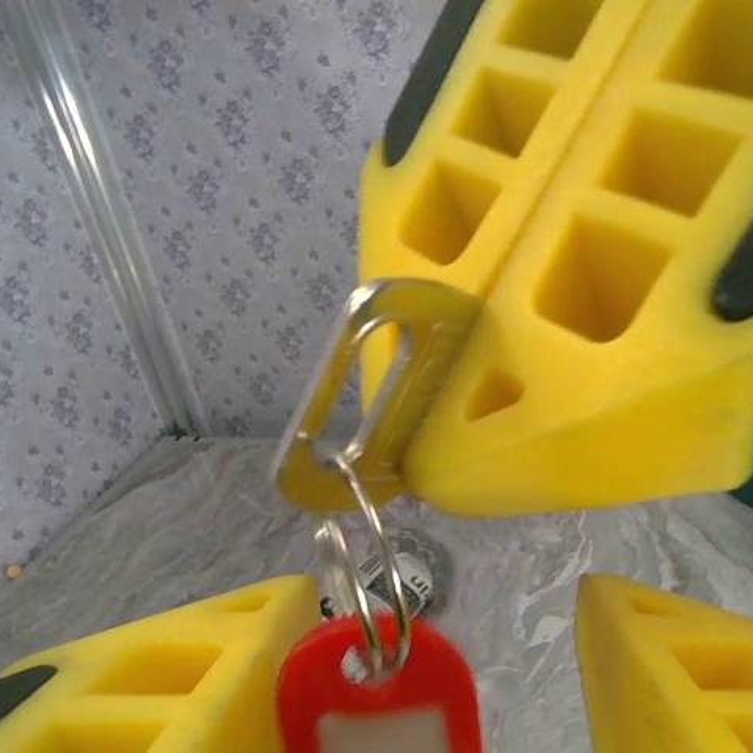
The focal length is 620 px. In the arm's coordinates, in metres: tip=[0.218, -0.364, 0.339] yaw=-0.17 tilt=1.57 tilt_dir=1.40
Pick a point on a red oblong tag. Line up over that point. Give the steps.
Red oblong tag: at (375, 697)
Going straight down, the gripper lands at: (446, 609)
Error right in the image ≈ -0.006 m
Error up in the image ≈ -0.024 m
Image right, in the arm's axes = (cos(yaw), sin(yaw)) = (cos(-0.17), sin(-0.17)) = (0.986, -0.169)
Image up, in the arm's axes = (-sin(yaw), cos(yaw)) = (0.169, 0.986)
Move = error right × image right + error up × image up = -0.006 × (0.986, -0.169) + (-0.024) × (0.169, 0.986) = (-0.010, -0.023) m
Target = tip + move = (0.218, -0.364) + (-0.010, -0.023) = (0.208, -0.387) m
Length of the move = √((-0.010)² + (-0.023)²) = 0.025 m
Lined up before moving (within 0.02 m)? 0.025 ≥ 0.02, so no
